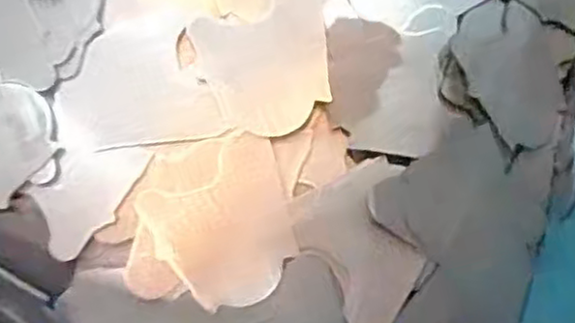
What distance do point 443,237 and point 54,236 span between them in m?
0.35

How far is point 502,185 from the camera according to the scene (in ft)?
2.16

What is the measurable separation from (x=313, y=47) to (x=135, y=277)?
0.860 feet

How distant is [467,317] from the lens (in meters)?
0.65

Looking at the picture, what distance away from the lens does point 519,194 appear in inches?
26.12

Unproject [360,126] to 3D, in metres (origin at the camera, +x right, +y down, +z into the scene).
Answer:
(0.068, -0.033, 0.642)

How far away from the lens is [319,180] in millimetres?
631

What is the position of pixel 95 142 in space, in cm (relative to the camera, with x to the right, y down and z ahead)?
(-16.9, -1.7, 61.7)

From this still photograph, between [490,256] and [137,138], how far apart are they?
13.69 inches

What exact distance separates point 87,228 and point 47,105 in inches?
4.49

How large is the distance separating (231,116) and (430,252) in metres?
0.22

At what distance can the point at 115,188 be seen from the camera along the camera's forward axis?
61.2cm

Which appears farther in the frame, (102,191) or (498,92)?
(498,92)

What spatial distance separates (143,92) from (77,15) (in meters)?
0.09

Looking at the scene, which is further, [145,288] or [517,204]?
[517,204]

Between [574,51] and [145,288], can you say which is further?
[574,51]

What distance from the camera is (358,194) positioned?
629 millimetres

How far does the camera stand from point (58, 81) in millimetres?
622

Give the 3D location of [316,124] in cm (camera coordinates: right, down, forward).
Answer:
(2.6, -3.4, 63.7)

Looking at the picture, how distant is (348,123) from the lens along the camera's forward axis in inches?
25.28

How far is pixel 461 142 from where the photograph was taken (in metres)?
0.64
